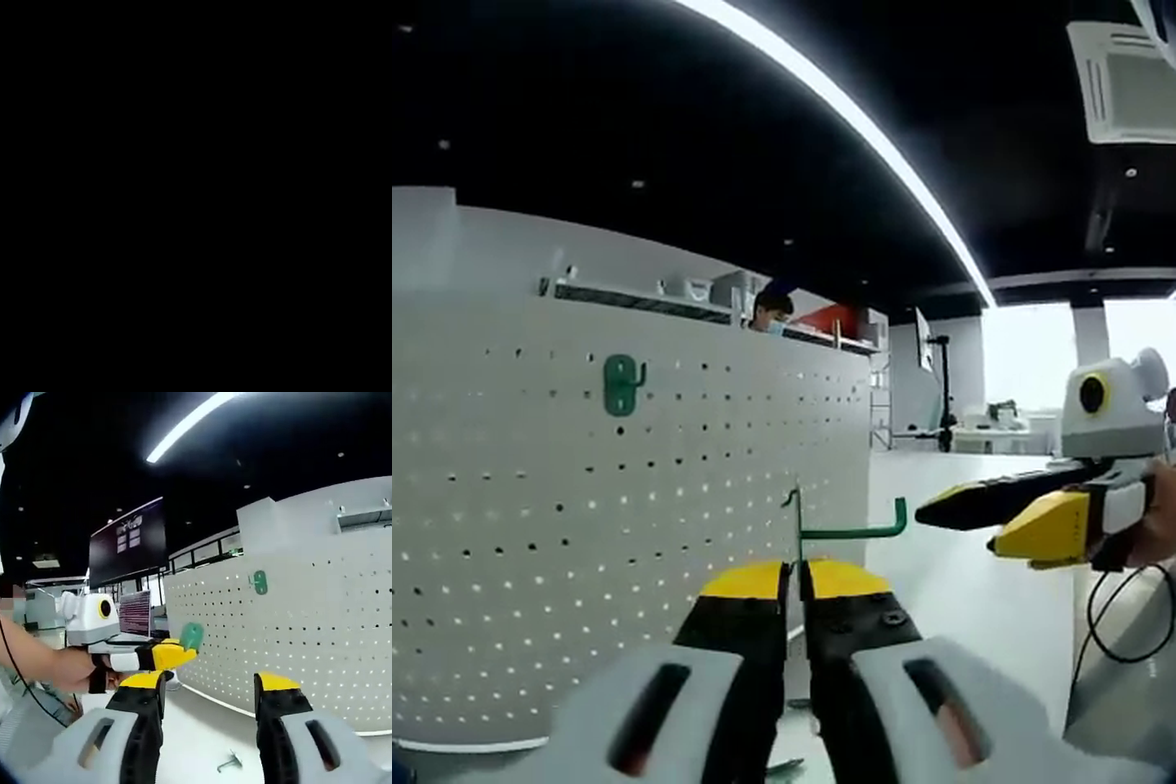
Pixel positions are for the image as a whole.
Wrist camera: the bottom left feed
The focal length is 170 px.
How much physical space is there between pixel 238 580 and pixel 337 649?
0.23 meters

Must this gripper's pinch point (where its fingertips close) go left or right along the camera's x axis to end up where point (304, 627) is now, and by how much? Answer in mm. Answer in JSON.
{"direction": "right", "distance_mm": 159}

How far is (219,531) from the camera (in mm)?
3858

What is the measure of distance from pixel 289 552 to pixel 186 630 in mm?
207

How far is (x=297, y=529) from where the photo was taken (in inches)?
91.30

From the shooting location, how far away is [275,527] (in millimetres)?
2477

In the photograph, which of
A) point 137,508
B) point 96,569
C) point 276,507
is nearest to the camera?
point 137,508

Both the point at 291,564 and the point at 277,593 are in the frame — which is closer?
the point at 291,564

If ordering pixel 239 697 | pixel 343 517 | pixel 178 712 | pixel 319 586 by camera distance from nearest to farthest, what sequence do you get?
pixel 319 586
pixel 239 697
pixel 178 712
pixel 343 517

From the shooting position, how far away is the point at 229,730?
0.28m

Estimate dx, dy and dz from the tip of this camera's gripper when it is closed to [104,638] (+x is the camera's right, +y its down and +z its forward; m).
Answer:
(-0.143, 0.008, 0.076)

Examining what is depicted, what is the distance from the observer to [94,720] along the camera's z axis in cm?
4.6

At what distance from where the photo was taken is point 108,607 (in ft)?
0.72

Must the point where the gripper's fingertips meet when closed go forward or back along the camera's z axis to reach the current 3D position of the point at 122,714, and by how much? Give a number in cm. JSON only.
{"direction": "back", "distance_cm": 6.9}

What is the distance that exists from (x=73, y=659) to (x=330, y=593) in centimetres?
37.6

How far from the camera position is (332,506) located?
1.46 m

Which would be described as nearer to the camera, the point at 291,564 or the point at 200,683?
the point at 291,564

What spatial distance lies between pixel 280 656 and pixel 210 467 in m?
2.59

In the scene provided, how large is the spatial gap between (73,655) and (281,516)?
311.5 cm

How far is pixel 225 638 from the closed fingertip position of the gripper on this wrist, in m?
0.26

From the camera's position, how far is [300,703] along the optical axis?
5.6 centimetres

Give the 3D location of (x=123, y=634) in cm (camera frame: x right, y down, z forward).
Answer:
(-11.5, 7.2, 24.9)

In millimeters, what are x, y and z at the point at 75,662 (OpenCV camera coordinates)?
(-158, 94, 168)

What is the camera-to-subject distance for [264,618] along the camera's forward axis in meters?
0.30

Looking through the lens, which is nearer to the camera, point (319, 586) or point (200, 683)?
point (319, 586)

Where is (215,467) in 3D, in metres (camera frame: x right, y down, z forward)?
(0.247, -1.762, 2.045)

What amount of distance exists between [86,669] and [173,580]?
0.37m
